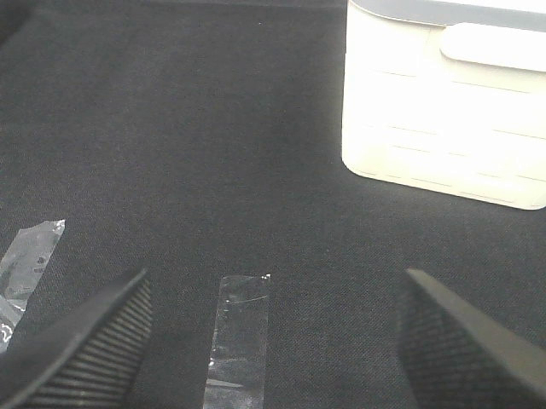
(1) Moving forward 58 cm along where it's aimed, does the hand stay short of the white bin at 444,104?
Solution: no
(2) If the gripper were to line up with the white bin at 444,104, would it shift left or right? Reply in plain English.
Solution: To grasp the white bin at 444,104, the jaws have to slide right.
